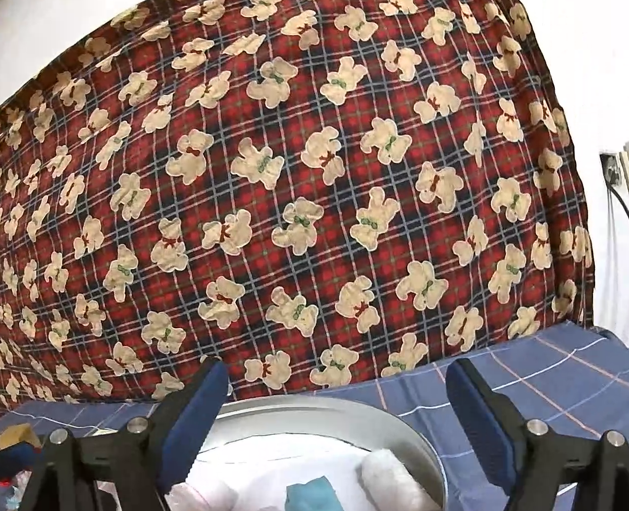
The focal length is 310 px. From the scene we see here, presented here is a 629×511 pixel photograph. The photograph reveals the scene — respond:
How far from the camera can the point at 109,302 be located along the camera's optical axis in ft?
1.339

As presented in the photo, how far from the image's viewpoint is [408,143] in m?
0.410

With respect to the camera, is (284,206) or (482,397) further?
(284,206)

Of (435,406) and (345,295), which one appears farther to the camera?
(345,295)

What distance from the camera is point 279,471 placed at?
24.1cm

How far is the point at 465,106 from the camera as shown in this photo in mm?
387

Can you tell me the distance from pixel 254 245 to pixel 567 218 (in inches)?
19.13

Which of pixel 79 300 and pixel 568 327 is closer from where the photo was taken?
pixel 568 327

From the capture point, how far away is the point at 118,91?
0.412 m

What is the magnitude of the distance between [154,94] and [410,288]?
511 millimetres

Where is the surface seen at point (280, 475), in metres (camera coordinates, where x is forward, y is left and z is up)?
(0.235, 0.036, -0.204)

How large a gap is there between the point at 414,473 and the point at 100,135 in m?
0.627

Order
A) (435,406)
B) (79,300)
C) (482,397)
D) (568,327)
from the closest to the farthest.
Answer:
(482,397)
(435,406)
(568,327)
(79,300)

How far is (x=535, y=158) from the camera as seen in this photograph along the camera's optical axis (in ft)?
1.318

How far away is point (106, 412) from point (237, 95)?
552 mm

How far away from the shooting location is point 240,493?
0.703 feet

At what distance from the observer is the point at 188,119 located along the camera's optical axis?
0.388 metres

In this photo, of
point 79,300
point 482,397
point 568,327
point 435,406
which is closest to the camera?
point 482,397

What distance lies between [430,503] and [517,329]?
0.380m

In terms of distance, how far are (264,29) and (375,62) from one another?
0.185 metres

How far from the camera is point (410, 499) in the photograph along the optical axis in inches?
5.78

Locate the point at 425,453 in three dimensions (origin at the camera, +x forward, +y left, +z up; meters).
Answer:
(0.168, -0.073, -0.133)

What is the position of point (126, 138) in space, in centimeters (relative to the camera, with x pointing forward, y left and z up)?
(40.2, 30.0, 18.9)
